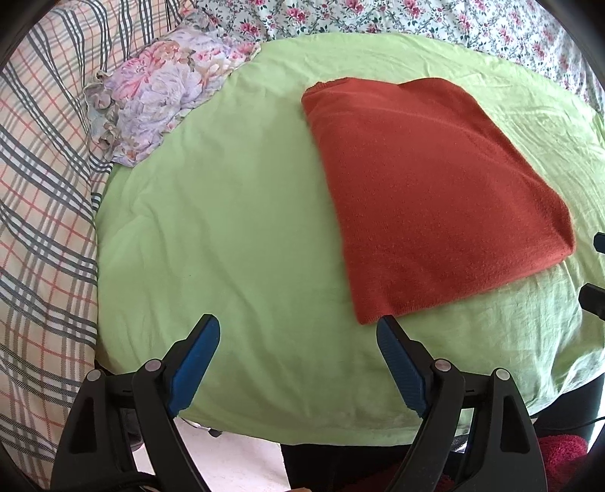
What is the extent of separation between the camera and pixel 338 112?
200 mm

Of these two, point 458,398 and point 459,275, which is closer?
point 458,398

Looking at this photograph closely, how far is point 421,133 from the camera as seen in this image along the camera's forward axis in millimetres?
163

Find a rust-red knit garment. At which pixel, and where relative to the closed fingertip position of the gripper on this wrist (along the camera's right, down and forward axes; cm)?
[427,189], offset (8.8, -7.8, 0.9)

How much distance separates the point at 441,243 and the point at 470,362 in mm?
79

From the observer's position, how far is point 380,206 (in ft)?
0.478

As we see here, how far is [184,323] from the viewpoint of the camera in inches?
7.30

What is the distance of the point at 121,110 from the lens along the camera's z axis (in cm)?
28.5

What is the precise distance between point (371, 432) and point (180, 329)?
174 mm

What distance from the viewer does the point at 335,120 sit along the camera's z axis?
19.5 centimetres

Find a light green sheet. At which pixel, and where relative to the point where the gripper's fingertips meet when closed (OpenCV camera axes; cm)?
(235, 235), offset (-6.0, -5.1, 8.7)

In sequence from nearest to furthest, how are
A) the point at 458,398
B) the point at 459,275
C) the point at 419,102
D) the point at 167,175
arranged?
the point at 458,398 < the point at 459,275 < the point at 419,102 < the point at 167,175

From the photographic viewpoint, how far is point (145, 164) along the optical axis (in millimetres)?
351

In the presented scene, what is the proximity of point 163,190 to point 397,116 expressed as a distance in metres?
0.322

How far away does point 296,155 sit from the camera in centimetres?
24.0

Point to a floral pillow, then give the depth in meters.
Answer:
(159, 94), 0.315 meters

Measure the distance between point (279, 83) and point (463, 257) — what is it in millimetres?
395

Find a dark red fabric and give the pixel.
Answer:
(559, 457)

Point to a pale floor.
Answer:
(235, 465)

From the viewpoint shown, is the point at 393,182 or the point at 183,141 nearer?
the point at 393,182

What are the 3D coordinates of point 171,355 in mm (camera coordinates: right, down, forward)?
(-48, 40, 74)

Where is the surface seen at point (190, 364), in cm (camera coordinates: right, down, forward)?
(-4.2, 4.3, 7.6)
